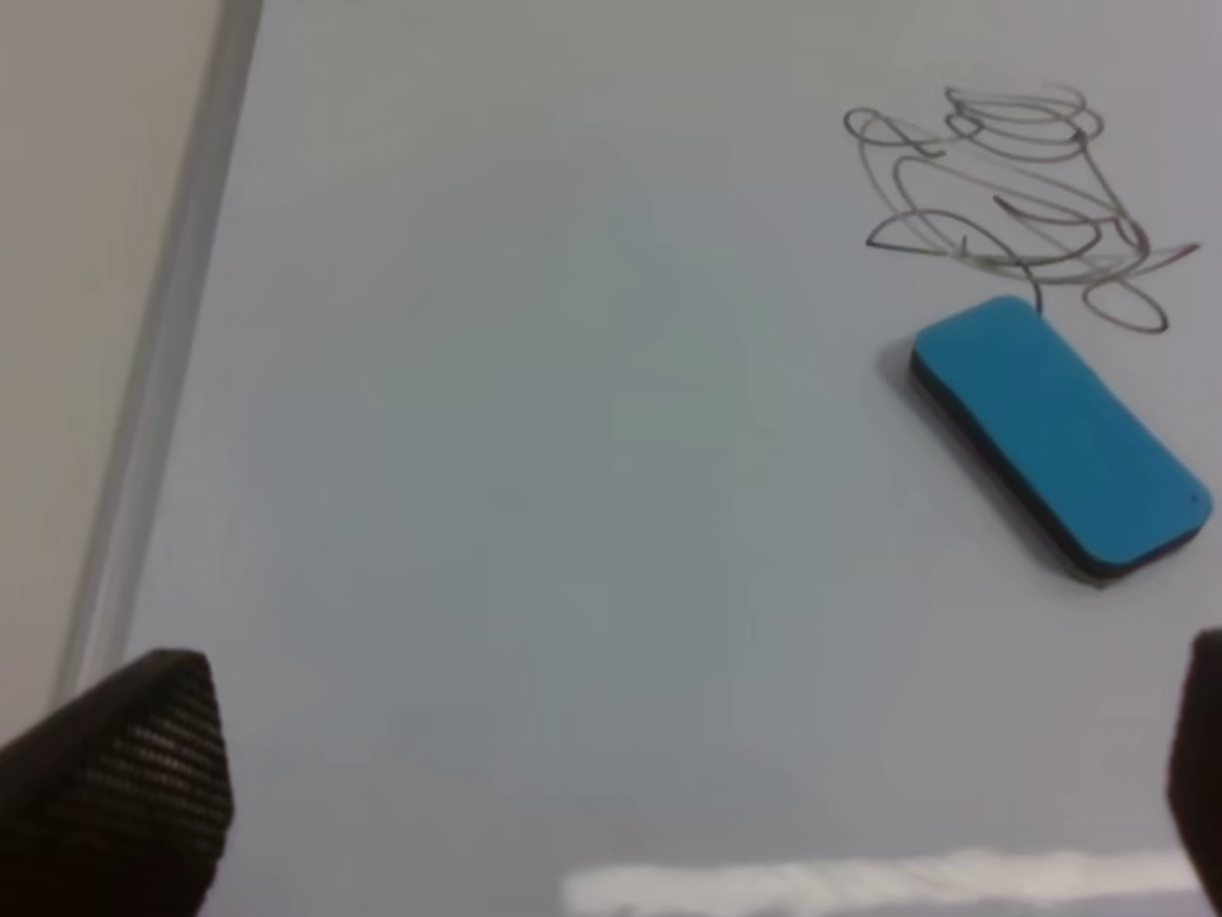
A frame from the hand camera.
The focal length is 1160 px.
Of the eraser at pixel (1060, 434) and the scribble at pixel (1009, 201), the more distant from the viewpoint is the scribble.
